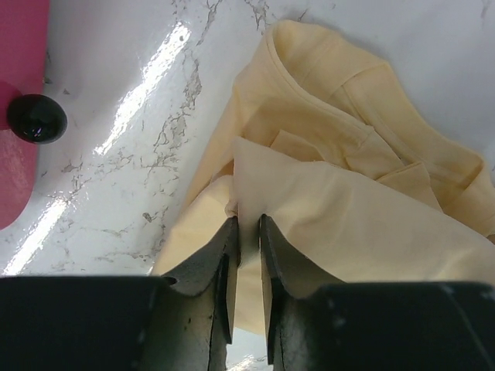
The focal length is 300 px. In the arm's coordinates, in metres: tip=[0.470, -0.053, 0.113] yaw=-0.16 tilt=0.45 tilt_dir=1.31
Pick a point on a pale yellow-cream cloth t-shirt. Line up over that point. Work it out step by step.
Pale yellow-cream cloth t-shirt: at (322, 147)
Where the gripper would land: (248, 224)
Error right in the image ~ 0.058 m
Error up in the image ~ 0.011 m
Image right, in the arm's axes = (cos(yaw), sin(yaw)) = (cos(-0.16), sin(-0.16)) = (0.987, -0.159)
Image up, in the arm's axes = (-sin(yaw), cos(yaw)) = (0.159, 0.987)
Move = error right * image right + error up * image up = 0.058 * (0.987, -0.159) + 0.011 * (0.159, 0.987) = (0.059, 0.002) m
Goal = tip + move = (0.470, -0.053) + (0.059, 0.002) = (0.529, -0.051) m
Length of the move = sqrt(0.059**2 + 0.002**2) = 0.059 m
Already lined up (within 0.02 m)? 0.059 >= 0.02, so no
